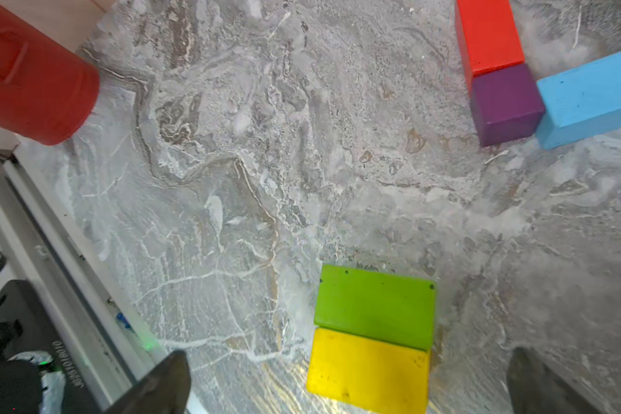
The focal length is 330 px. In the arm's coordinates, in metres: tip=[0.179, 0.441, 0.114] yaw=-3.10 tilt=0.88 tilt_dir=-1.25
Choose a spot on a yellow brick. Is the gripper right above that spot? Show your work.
Yellow brick: at (371, 374)
Where the gripper would land: (396, 350)
Error right in the image ≈ -0.012 m
Error up in the image ≈ -0.009 m
Image right, in the arm's axes = (cos(yaw), sin(yaw)) = (cos(-3.10), sin(-3.10)) = (-0.999, -0.042)
Image up, in the arm's axes = (-sin(yaw), cos(yaw)) = (0.042, -0.999)
Move = error right × image right + error up × image up = -0.012 × (-0.999, -0.042) + (-0.009) × (0.042, -0.999) = (0.012, 0.009) m
Target = tip + move = (0.179, 0.441) + (0.012, 0.009) = (0.191, 0.450) m
Length of the move = √(0.012² + 0.009²) = 0.015 m
Lined up (within 0.02 m)? 0.015 < 0.02, so yes
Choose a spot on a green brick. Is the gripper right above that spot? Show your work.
Green brick: at (368, 303)
Where the gripper would land: (396, 350)
Error right in the image ≈ -0.013 m
Error up in the image ≈ 0.020 m
Image right, in the arm's axes = (cos(yaw), sin(yaw)) = (cos(-3.10), sin(-3.10)) = (-0.999, -0.042)
Image up, in the arm's axes = (-sin(yaw), cos(yaw)) = (0.042, -0.999)
Move = error right × image right + error up × image up = -0.013 × (-0.999, -0.042) + 0.020 × (0.042, -0.999) = (0.014, -0.019) m
Target = tip + move = (0.179, 0.441) + (0.014, -0.019) = (0.193, 0.422) m
Length of the move = √(0.014² + (-0.019)²) = 0.024 m
Lined up (within 0.02 m)? 0.024 ≥ 0.02, so no
